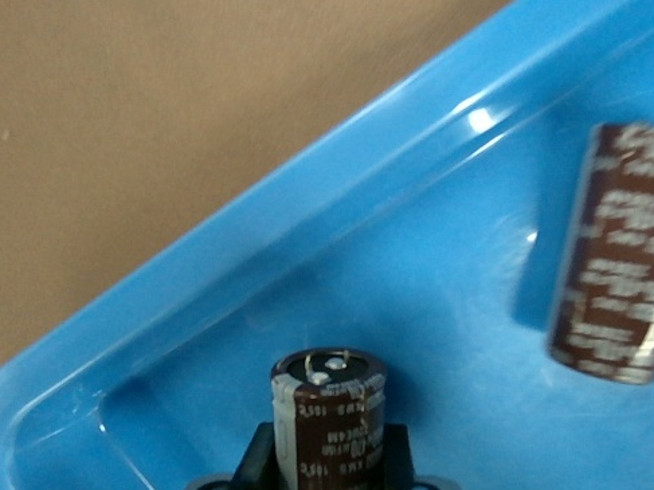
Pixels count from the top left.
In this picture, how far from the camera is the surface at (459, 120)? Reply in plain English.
In camera coordinates, the surface at (459, 120) has a depth of 11.5 cm.
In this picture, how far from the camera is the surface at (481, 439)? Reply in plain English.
In camera coordinates, the surface at (481, 439) has a depth of 15.7 cm.
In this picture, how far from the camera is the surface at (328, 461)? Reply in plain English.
In camera coordinates, the surface at (328, 461) has a depth of 12.4 cm.
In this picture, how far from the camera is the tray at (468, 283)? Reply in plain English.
In camera coordinates, the tray at (468, 283) has a depth of 14.9 cm.
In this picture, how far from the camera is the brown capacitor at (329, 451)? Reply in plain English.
In camera coordinates, the brown capacitor at (329, 451) has a depth of 12.4 cm.
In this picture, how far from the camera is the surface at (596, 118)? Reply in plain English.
In camera coordinates, the surface at (596, 118) has a depth of 13.7 cm.
